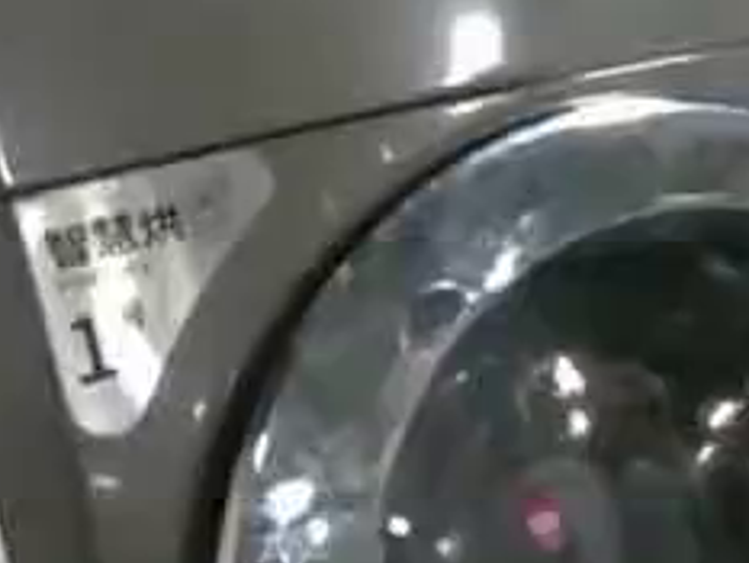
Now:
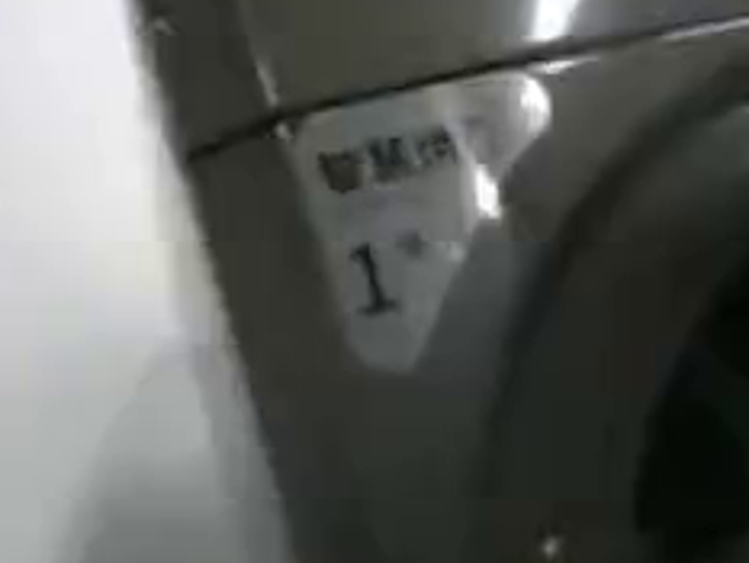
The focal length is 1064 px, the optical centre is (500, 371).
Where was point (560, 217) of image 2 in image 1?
[284, 289]
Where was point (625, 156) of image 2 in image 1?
[350, 228]
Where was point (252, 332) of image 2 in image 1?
out of view
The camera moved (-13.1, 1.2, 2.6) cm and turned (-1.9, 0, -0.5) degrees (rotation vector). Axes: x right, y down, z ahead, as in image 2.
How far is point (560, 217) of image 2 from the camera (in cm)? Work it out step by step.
In image 1: (284, 289)
Lens distortion: small
Corrected for the turn = (284, 289) rotated by (1.9, 0, 0.5) degrees = (284, 252)
Disparity in x = 284 − 560 = -276 px
Pixels from centre = 284 − 500 = -216 px
Depth = (focal length × move right − pixels from centre × move ahead) / disparity = (1064 × (-13.1) − (-216) × 2.6) / (-276) = (-13938.4 − (-561.6)) / (-276) = -13376.8 / (-276) = 48.5 cm
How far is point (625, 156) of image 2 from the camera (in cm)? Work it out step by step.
In image 1: (350, 228)
Lens distortion: small
Corrected for the turn = (350, 228) rotated by (1.9, 0, 0.5) degrees = (351, 191)
Disparity in x = 351 − 625 = -274 px
Pixels from centre = 351 − 500 = -149 px
Depth = (focal length × move right − pixels from centre × move ahead) / disparity = (1064 × (-13.1) − (-149) × 2.6) / (-274) = (-13938.4 − (-387.4)) / (-274) = -13551 / (-274) = 49.5 cm
